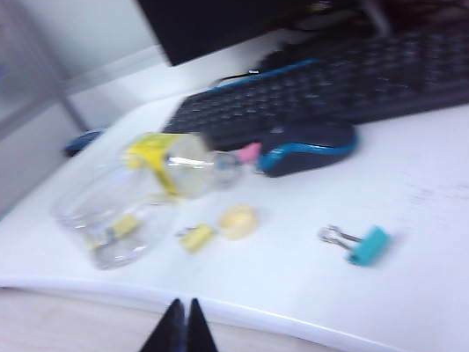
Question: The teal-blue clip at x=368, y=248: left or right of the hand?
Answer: Confirmed: right.

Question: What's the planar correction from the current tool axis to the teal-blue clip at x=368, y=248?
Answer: It's 9.3 cm right and 9.8 cm down in the gripper's frame.

